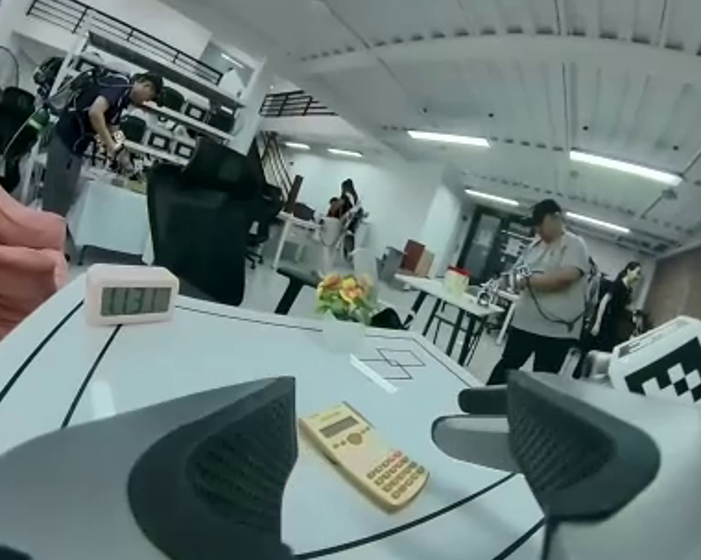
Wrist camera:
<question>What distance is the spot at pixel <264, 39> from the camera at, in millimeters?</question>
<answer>2848</answer>
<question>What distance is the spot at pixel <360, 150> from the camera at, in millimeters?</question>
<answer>4858</answer>
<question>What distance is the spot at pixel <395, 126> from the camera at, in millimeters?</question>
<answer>4300</answer>
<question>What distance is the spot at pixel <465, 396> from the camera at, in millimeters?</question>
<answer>244</answer>
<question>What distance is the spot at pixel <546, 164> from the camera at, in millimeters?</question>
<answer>3341</answer>
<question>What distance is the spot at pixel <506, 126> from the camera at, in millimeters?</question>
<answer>2920</answer>
